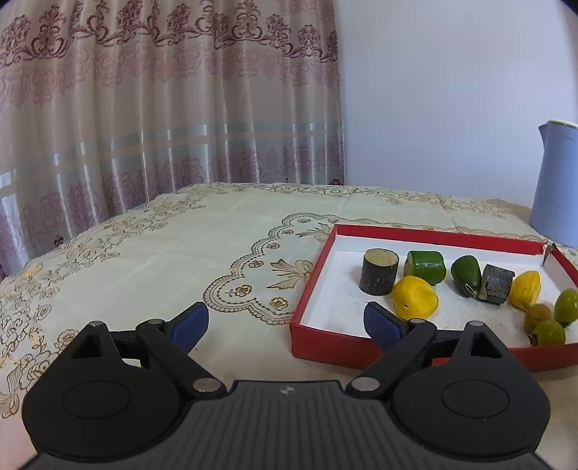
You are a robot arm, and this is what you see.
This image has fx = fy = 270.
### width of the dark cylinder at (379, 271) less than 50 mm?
yes

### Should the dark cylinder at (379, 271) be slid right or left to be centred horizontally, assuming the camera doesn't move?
left

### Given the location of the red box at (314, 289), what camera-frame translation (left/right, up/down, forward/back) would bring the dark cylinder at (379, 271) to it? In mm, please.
60 mm left / 15 mm down / 0 mm forward

